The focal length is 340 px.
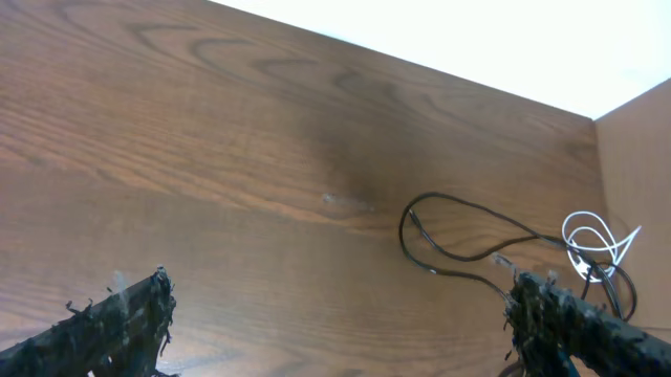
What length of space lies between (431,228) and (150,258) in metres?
0.41

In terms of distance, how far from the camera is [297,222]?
19.41 inches

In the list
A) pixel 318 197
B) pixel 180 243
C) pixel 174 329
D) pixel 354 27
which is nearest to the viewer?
pixel 174 329

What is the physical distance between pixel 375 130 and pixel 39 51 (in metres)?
0.52

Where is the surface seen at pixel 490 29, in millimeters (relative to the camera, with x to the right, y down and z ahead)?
(261, -259, 557)

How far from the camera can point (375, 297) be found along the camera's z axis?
48.3cm

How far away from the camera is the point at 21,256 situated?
40.1 centimetres

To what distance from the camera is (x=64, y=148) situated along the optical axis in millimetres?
452

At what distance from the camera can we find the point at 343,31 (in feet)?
2.00

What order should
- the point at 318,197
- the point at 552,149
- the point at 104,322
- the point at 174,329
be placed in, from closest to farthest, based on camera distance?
the point at 104,322, the point at 174,329, the point at 318,197, the point at 552,149

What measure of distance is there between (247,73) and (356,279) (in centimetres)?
36.8

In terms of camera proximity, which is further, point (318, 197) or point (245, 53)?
point (245, 53)

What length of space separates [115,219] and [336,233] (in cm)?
29.4

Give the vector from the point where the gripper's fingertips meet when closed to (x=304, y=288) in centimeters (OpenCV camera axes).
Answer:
(-3.7, 10.4, 37.0)

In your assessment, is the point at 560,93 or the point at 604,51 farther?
the point at 560,93

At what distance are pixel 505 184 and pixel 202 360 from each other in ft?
1.80

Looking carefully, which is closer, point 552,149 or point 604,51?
point 604,51

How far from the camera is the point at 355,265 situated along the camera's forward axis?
0.49 metres

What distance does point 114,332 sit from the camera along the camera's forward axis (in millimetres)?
71

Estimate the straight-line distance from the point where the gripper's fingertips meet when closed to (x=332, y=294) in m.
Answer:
0.39

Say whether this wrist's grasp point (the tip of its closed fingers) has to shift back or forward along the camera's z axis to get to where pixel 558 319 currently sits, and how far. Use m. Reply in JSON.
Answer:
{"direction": "back", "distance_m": 0.021}

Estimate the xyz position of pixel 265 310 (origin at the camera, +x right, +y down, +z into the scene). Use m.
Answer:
(-0.087, 0.162, 0.444)

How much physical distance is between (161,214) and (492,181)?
20.99 inches

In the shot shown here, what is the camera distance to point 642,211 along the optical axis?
1.910 feet

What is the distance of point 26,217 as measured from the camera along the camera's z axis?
0.41 meters

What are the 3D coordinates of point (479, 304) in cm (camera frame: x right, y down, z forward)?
(22.5, 17.9, 51.6)

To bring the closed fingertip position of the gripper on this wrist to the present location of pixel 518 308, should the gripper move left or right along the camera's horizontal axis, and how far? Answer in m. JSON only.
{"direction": "right", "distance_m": 0.050}
